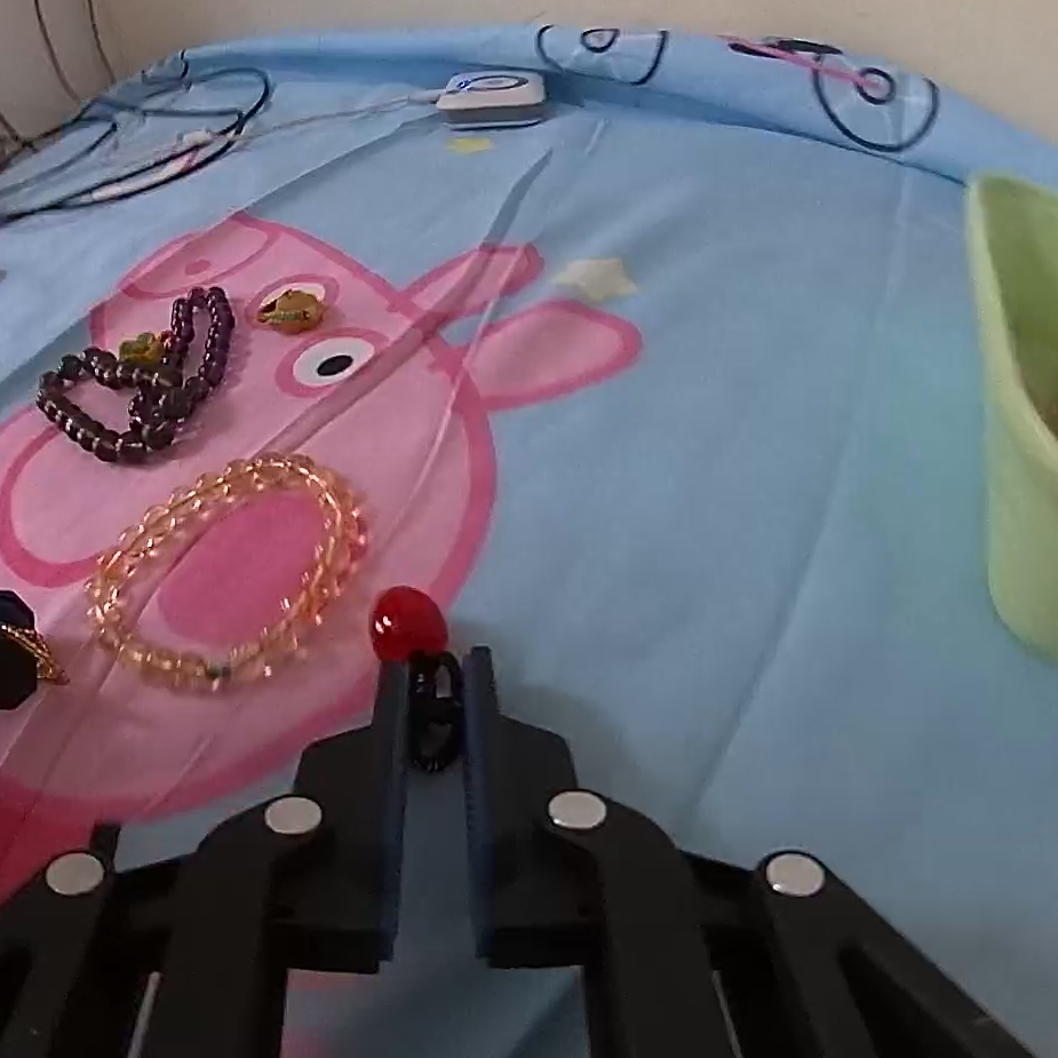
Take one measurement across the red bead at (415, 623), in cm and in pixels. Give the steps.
True span: about 1.5 cm
Opposite edges: (370, 623), (447, 623)
Apparent span = 447 - 370 = 77 px
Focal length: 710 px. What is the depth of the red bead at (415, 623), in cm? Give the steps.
Depth = focal length * true span / apparent span = 710 * 1.5 / 77 = 13.8 cm
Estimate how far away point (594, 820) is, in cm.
7.6
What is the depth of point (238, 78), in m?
0.489
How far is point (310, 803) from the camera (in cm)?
7.9
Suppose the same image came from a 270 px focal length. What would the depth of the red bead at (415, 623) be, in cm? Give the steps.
Depth = focal length * true span / apparent span = 270 * 1.5 / 77 = 5.3 cm
